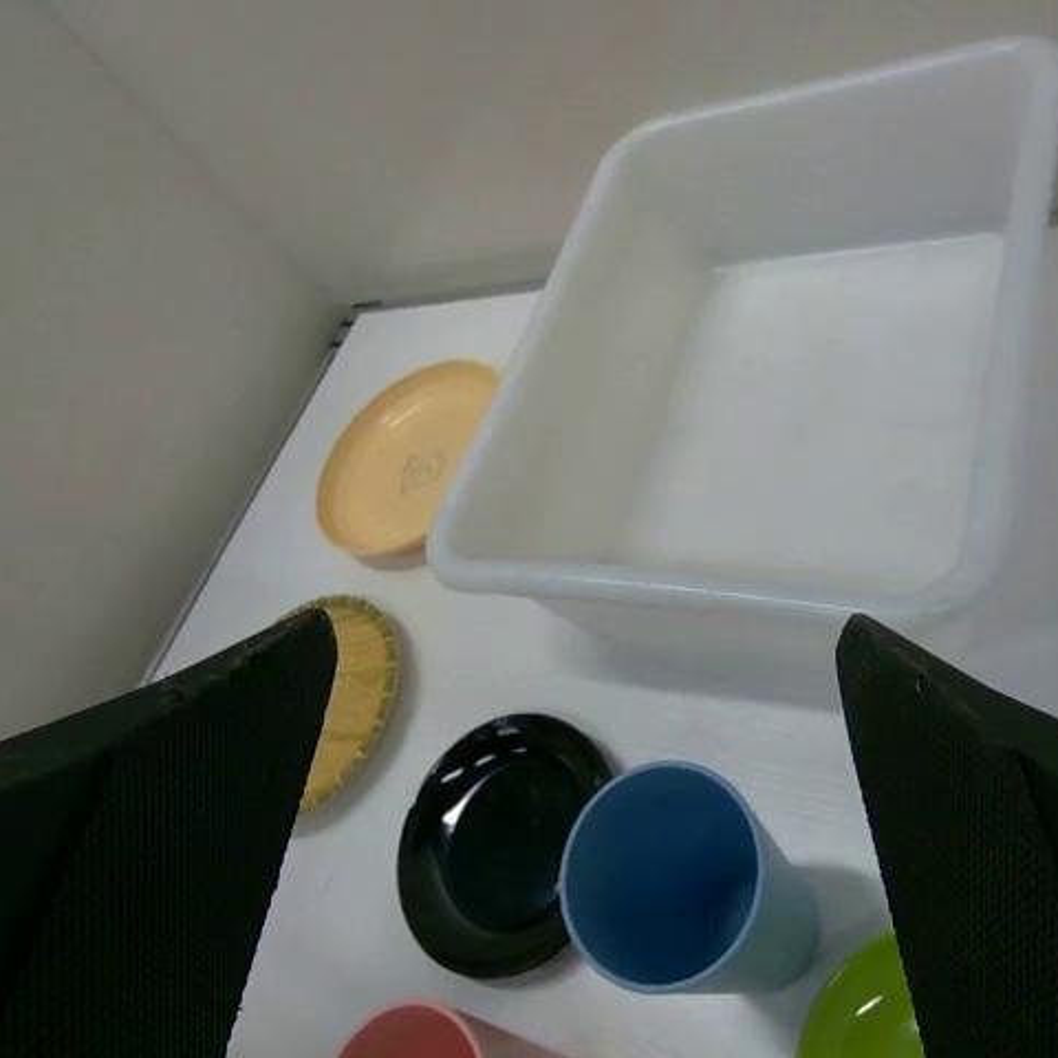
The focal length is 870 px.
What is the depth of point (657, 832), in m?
0.39
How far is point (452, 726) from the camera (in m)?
0.58
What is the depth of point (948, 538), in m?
0.49
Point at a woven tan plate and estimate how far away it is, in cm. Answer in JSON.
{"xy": [369, 660], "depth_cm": 63.4}
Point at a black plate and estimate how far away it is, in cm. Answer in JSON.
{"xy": [492, 816], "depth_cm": 52.1}
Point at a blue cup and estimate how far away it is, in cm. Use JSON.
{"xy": [682, 898], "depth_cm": 40.9}
